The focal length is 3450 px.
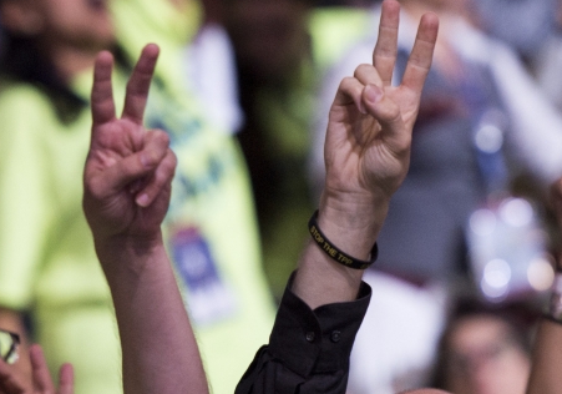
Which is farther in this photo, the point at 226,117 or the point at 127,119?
the point at 226,117

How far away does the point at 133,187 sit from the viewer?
16.2 feet

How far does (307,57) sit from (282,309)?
7071mm

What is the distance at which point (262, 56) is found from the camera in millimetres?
12258

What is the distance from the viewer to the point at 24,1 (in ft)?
34.4

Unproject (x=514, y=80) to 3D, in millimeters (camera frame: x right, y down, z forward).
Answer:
(818, -409, 12118)

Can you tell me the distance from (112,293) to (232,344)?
517 centimetres

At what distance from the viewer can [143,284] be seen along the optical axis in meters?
4.93

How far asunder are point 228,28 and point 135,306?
748 centimetres

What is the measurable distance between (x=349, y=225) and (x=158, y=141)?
1.78ft

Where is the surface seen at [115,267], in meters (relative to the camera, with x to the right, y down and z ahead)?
(-0.24, 0.10, 4.94)

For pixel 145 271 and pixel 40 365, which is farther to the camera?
pixel 40 365

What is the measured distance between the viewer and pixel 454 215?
11309 millimetres

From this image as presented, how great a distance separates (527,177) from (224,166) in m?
2.08

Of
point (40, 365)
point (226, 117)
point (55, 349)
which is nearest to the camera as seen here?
point (40, 365)

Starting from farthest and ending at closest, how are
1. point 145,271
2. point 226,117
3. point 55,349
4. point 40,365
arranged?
point 226,117 → point 55,349 → point 40,365 → point 145,271

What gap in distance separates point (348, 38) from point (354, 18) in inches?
13.5

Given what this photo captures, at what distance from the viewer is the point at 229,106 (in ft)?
39.3

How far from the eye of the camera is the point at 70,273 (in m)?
9.76

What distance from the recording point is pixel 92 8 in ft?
34.1

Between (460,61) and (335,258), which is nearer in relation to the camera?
(335,258)

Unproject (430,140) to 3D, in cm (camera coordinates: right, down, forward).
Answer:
(49, -19, 1131)

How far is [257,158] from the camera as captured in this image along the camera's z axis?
41.1 feet
